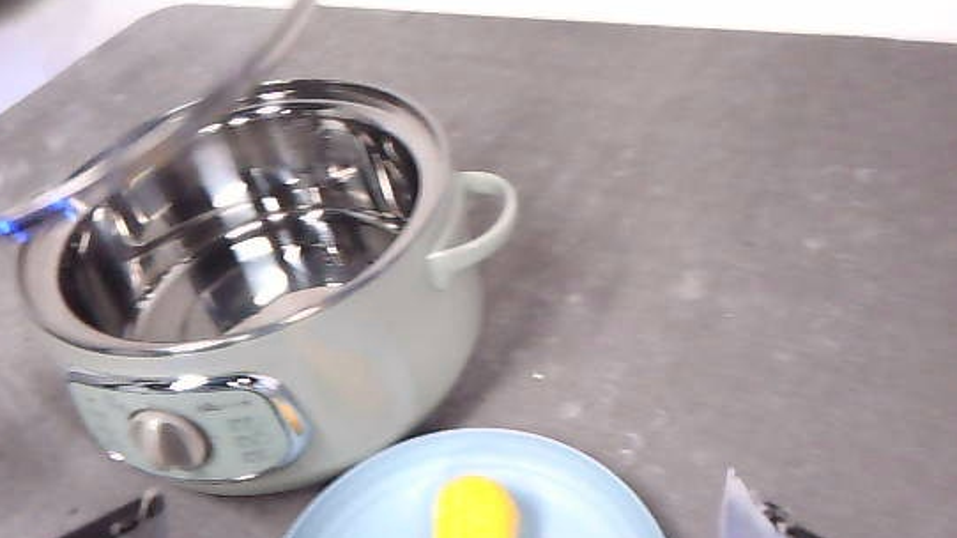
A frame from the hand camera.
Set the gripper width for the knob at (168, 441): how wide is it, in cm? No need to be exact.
4 cm
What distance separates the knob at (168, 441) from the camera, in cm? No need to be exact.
38 cm
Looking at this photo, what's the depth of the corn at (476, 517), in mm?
383 mm
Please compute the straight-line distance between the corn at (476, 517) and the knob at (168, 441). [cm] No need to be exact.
15 cm
